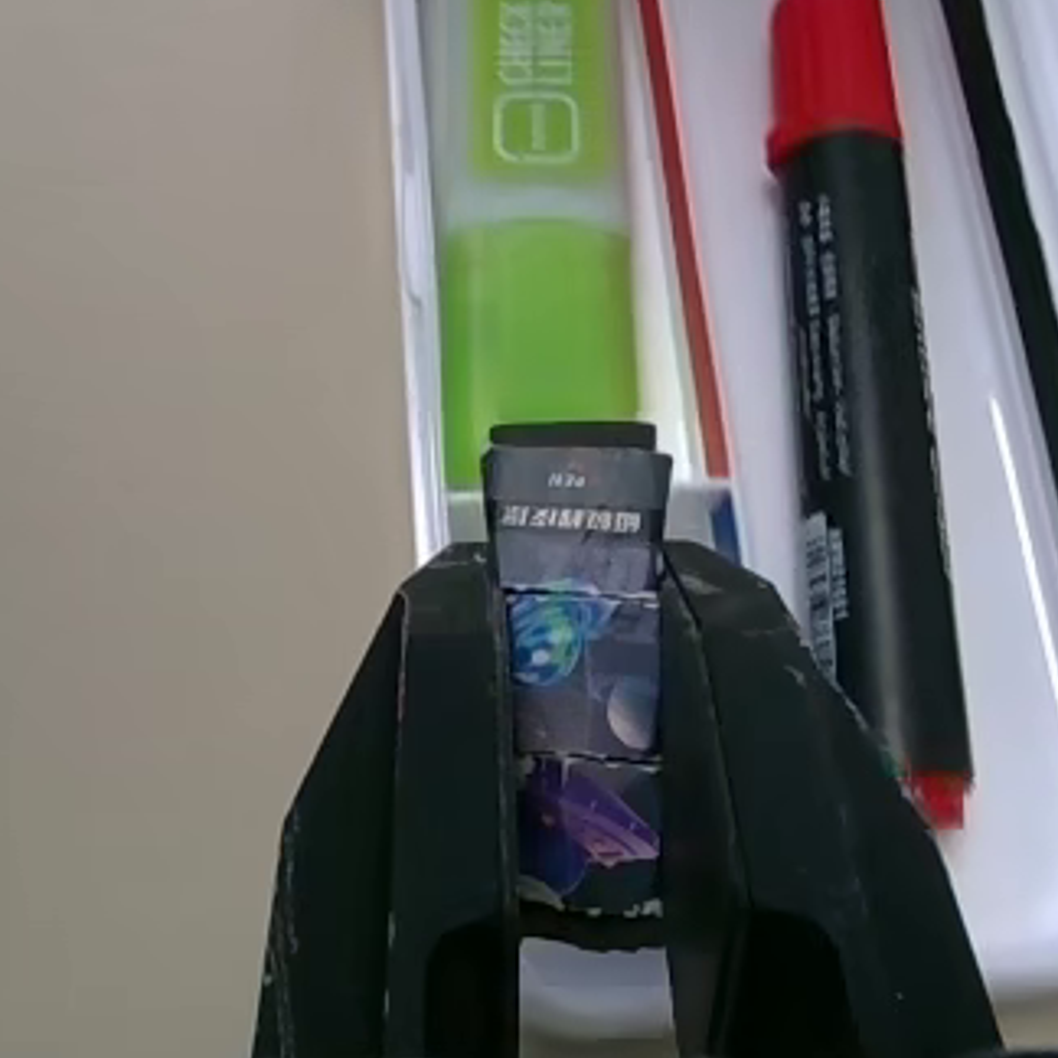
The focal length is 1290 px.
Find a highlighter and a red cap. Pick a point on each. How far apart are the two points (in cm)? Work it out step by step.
Highlighter: pixel (533, 213), depth ≈ 17.3 cm
Red cap: pixel (831, 66), depth ≈ 18.1 cm
Offset in the image plane ≈ 4.8 cm
Depth offset = 18.1 − 17.3 = 0.8 cm
Straight-line distance = √(offset in the image plane² + depth offset²) = √(4.8² + 0.8²) = 4.9 cm
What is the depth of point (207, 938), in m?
0.147
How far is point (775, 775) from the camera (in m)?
0.088
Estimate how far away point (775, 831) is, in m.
0.084
